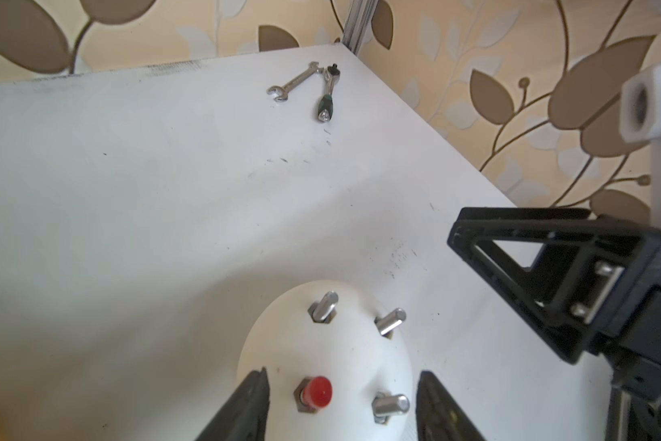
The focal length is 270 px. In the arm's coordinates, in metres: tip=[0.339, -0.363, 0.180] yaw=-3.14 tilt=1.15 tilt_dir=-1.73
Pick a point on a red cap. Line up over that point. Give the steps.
Red cap: pixel (317, 391)
Spot straight below the gripper: (317, 398)
Offset right in the image ≈ -0.001 m
Offset up in the image ≈ 0.002 m
Image right, in the arm's axes = (cos(yaw), sin(yaw)) = (cos(-3.14), sin(-3.14)) = (-1.000, -0.002)
Image up, in the arm's axes = (-sin(yaw), cos(yaw)) = (0.002, -1.000)
Move = offset right · image right + offset up · image up = -0.001 · (-1.000, -0.002) + 0.002 · (0.002, -1.000) = (0.001, -0.002) m
New position = tip + move = (0.339, -0.363) + (0.001, -0.002) = (0.340, -0.365) m
Length of the move = √(0.001² + (-0.002)²) = 0.002 m
Lined up before moving (within 0.02 m)? 0.002 < 0.02, so yes
